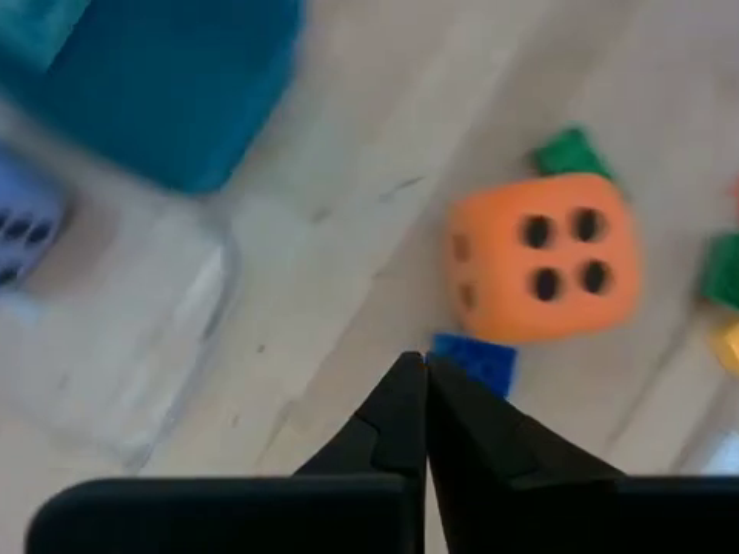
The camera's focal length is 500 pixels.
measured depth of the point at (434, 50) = 0.32m
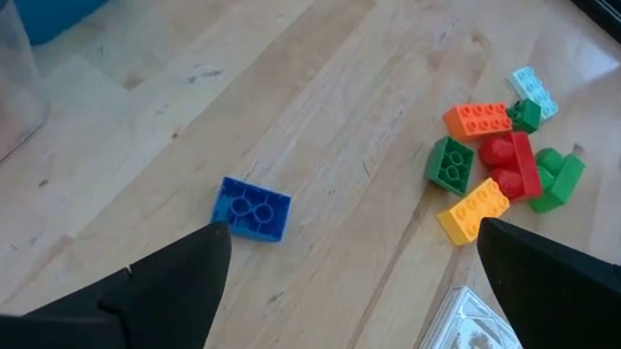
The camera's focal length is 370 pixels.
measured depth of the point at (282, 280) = 0.26m
